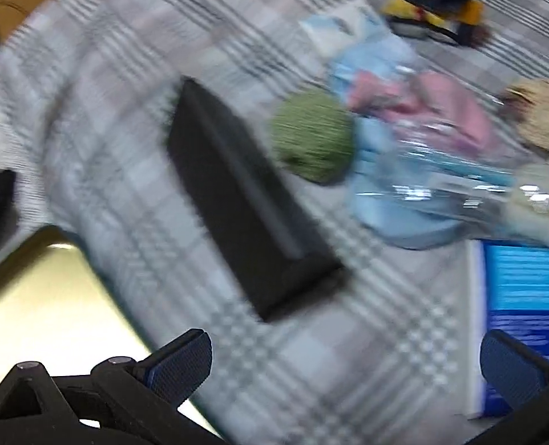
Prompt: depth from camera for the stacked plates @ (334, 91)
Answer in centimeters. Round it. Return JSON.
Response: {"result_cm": null}

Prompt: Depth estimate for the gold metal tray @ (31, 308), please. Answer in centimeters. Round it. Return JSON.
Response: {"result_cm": 36}

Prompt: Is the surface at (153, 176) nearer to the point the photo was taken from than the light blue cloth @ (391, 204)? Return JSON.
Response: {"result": false}

